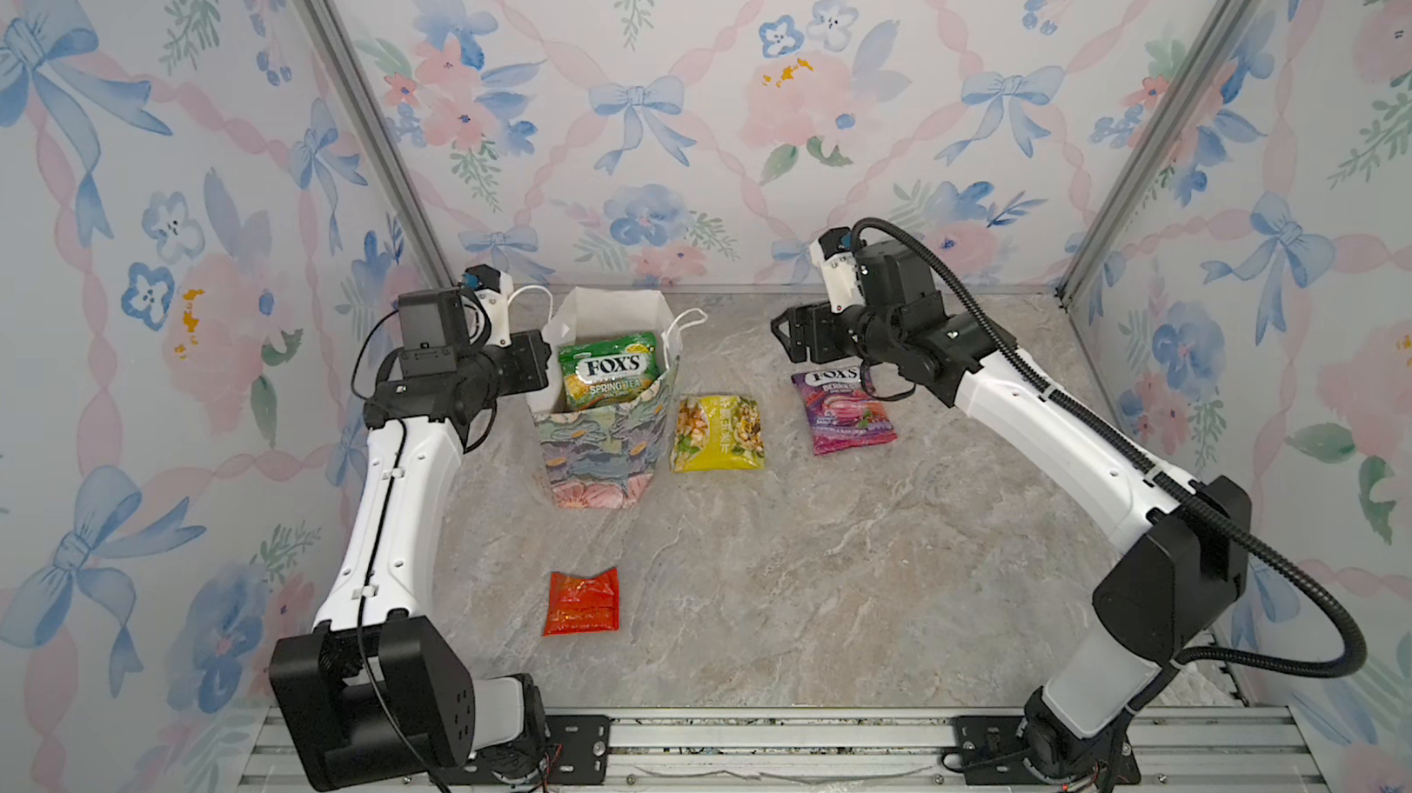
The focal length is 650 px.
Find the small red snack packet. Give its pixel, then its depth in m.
(575, 604), 0.847 m
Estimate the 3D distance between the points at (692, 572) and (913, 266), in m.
0.52
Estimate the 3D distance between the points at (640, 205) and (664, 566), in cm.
60.3
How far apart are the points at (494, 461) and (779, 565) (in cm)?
46.0
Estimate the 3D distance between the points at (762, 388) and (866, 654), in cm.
43.7
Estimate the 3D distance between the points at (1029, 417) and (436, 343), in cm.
52.5
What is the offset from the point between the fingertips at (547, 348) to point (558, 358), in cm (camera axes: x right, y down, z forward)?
1.0, 1.3, 1.8
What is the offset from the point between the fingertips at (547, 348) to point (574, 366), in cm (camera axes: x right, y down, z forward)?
2.9, 2.3, 2.4
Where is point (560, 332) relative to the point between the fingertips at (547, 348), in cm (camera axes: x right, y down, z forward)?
0.4, -2.2, 5.1
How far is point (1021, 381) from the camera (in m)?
0.55
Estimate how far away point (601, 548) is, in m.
0.91
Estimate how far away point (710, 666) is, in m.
0.82
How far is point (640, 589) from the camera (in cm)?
87.8
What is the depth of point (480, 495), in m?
0.96
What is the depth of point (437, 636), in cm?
42.1
